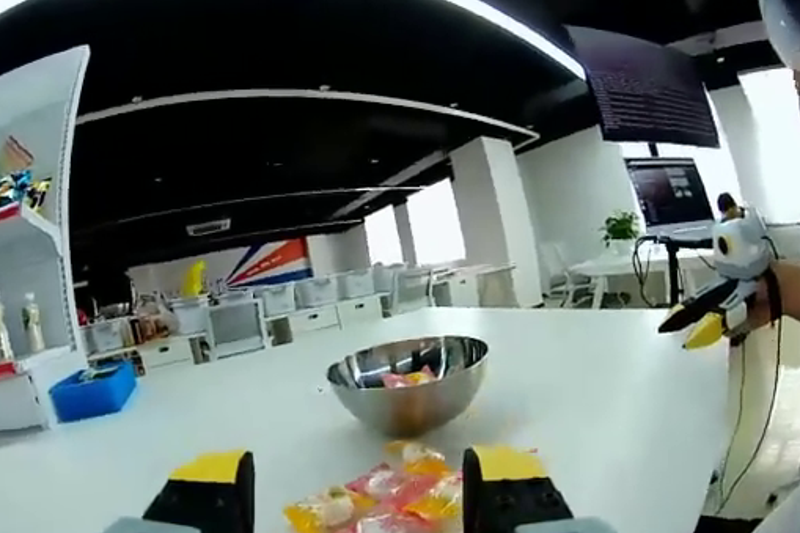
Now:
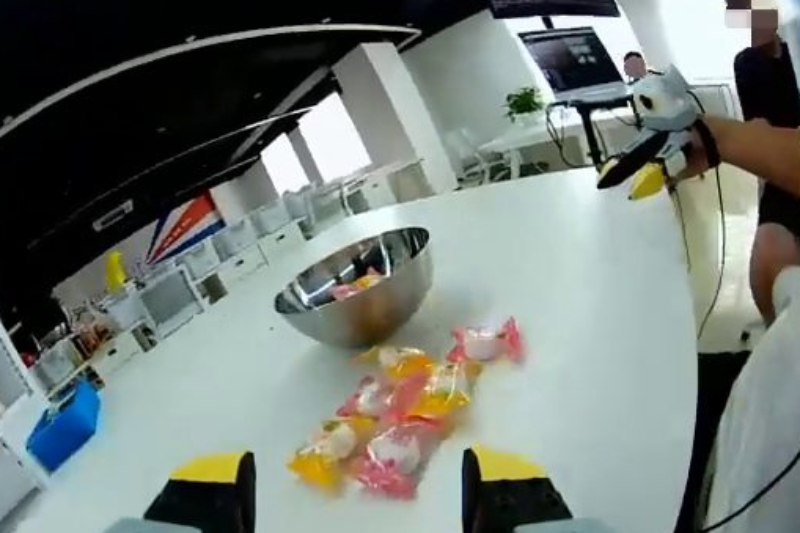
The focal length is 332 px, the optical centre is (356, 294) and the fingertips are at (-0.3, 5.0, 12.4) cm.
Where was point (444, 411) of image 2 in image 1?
[438, 515]
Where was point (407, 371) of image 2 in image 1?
[422, 471]
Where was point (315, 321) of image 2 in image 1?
[359, 400]
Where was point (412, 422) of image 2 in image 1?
[407, 516]
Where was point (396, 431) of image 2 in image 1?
[389, 518]
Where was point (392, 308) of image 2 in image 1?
[431, 411]
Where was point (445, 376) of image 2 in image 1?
[452, 485]
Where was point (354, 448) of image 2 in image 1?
[347, 520]
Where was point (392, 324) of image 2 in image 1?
[427, 424]
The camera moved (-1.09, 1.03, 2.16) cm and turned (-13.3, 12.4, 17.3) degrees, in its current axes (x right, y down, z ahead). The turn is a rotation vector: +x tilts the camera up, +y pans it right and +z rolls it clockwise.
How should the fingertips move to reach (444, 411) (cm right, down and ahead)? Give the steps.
Same point in image 1: (438, 515)
Lens distortion: too large to triangulate
Depth ≈ 21.6 cm
Right of the camera ≈ 6.1 cm
Down from the camera ≈ 8.1 cm
Offset = (right, down, depth) - fingertips = (6.1, 8.1, 21.6) - (-0.3, 5.0, 12.4) = (6.4, 3.1, 9.2) cm
Between the fingers? no
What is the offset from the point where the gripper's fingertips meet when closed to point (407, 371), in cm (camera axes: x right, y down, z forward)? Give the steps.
Same point in image 1: (422, 471)
Lens distortion: too large to triangulate
Depth ≈ 27.6 cm
Right of the camera ≈ 4.4 cm
Down from the camera ≈ 6.6 cm
Offset = (right, down, depth) - fingertips = (4.4, 6.6, 27.6) - (-0.3, 5.0, 12.4) = (4.7, 1.6, 15.2) cm
Between the fingers? no
